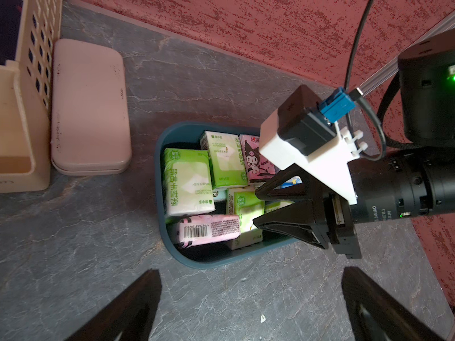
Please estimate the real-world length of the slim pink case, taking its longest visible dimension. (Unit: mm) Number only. 164
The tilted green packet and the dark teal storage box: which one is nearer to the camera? dark teal storage box
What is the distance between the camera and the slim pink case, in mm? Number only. 221
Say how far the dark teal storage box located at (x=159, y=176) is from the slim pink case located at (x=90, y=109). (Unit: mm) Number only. 117
